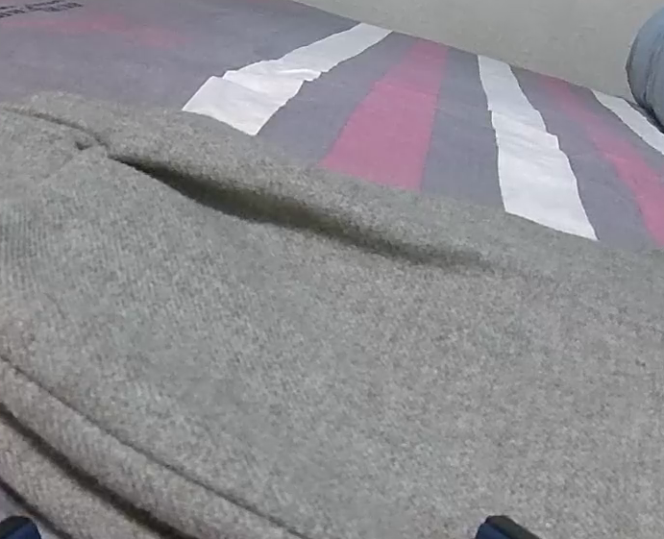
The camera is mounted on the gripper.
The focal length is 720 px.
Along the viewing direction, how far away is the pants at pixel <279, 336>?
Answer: 0.18 metres
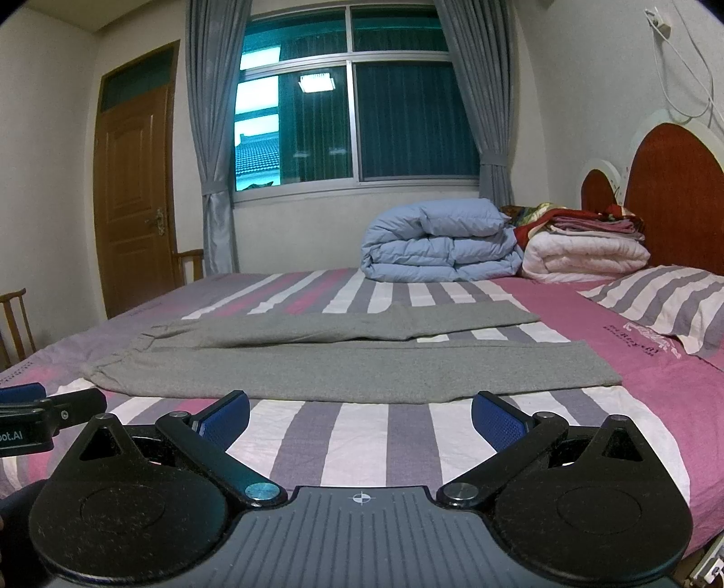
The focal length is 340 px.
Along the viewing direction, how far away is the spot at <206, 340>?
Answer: 0.59 metres
